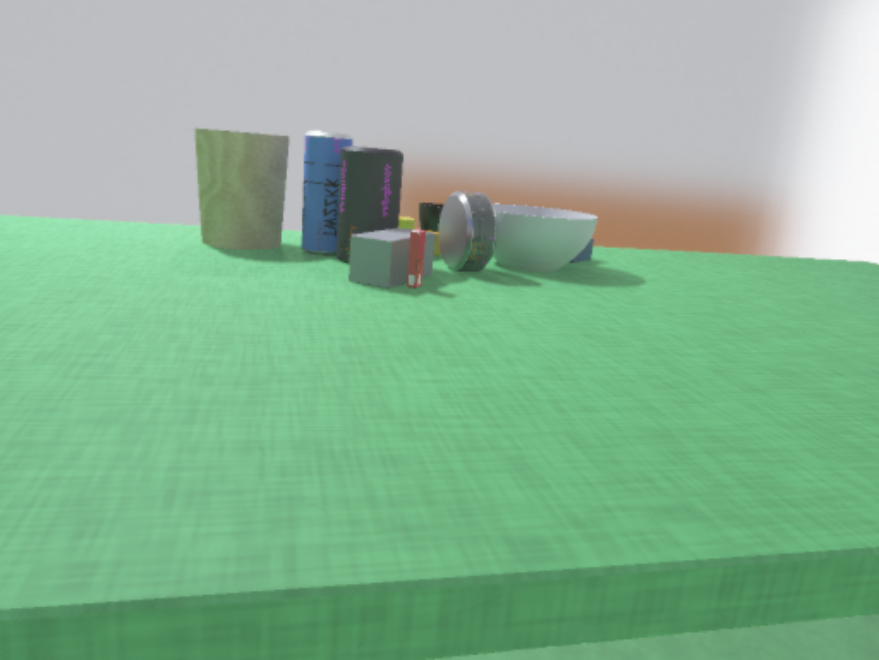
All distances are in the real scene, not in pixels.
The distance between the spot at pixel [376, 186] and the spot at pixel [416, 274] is 0.13m.
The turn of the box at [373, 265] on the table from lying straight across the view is 66 degrees.
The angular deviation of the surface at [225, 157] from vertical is 3 degrees.
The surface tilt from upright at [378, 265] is 0 degrees.
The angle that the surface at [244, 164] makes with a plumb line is 3 degrees.
